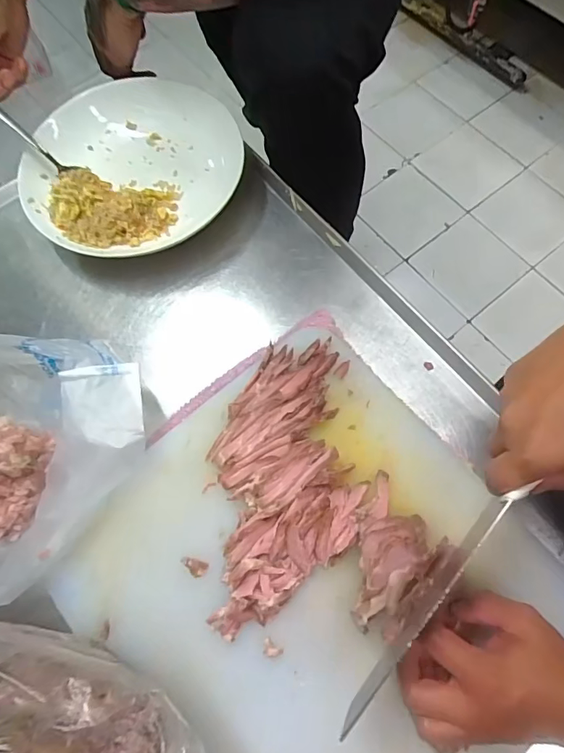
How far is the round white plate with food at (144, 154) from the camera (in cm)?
55.0
